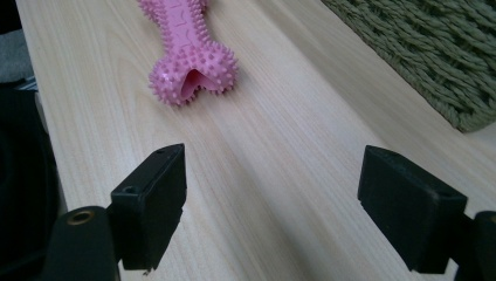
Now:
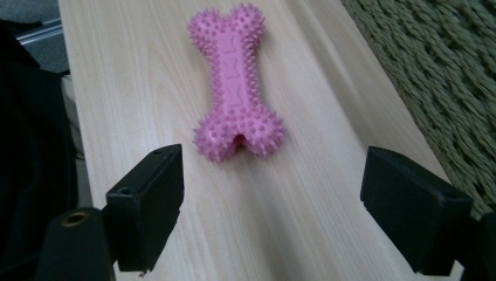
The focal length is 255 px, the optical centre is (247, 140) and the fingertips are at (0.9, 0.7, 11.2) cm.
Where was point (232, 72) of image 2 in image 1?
[179, 20]
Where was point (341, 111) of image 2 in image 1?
[292, 46]
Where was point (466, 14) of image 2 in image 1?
out of view
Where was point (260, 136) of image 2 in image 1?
[210, 64]
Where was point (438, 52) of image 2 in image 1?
out of view
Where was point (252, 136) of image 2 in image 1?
[203, 66]
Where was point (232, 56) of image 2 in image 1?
[178, 9]
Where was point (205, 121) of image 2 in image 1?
[158, 64]
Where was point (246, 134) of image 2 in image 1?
[197, 66]
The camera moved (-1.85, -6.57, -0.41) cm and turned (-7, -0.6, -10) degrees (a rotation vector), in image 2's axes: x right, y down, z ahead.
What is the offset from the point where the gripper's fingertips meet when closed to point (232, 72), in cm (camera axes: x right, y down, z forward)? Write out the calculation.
Same point in image 1: (179, 20)
Lens distortion: small
Without the rotation = (179, 20) rotated by (7, 0.6, 10) degrees = (203, -31)
Shift in y = -31 - 72 = -103 px
Pixels from centre = -31 - 140 = -171 px
Depth = (focal length × move down - pixels from centre × move ahead) / shift = (255 × (-6.57) - (-171) × (-0.41)) / (-103) = (-1675.35 - 70.11) / (-103) = -1745.46 / (-103) = 16.9 cm
Right of the camera = (x - centre x) × depth / focal length = (232 - 247) × 16.9 / 255 = -1.0 cm
Down from the camera = (y - centre y) × depth / focal length = (72 - 140) × 16.9 / 255 = -4.5 cm
From the fingertips = (right, down, depth) - fingertips = (-1.0, -4.5, 16.9) - (0.9, 0.7, 11.2) = (-1.9, -5.2, 5.7) cm
If I closed now, would that point be between the fingertips? no
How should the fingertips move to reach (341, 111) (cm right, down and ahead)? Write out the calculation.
Same point in image 1: (292, 46)
Lens distortion: small
Without the rotation = (292, 46) rotated by (7, 0.6, 10) degrees = (317, 19)
Shift in y = 19 - 111 = -92 px
Pixels from centre = 19 - 140 = -121 px
Depth = (focal length × move down - pixels from centre × move ahead) / shift = (255 × (-6.57) - (-121) × (-0.41)) / (-92) = (-1675.35 - 49.61) / (-92) = -1724.96 / (-92) = 18.7 cm
Right of the camera = (x - centre x) × depth / focal length = (341 - 247) × 18.7 / 255 = 6.9 cm
Down from the camera = (y - centre y) × depth / focal length = (111 - 140) × 18.7 / 255 = -2.1 cm
From the fingertips = (right, down, depth) - fingertips = (6.9, -2.1, 18.7) - (0.9, 0.7, 11.2) = (6.0, -2.8, 7.5) cm
If I closed now, would that point be between the fingertips? no
